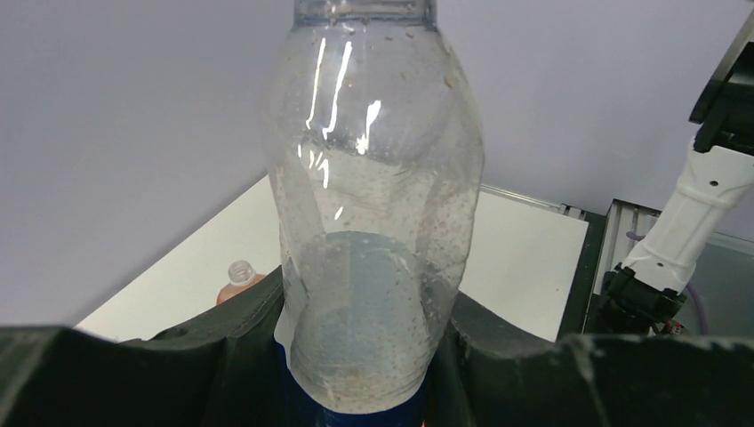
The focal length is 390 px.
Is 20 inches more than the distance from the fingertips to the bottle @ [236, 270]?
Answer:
yes
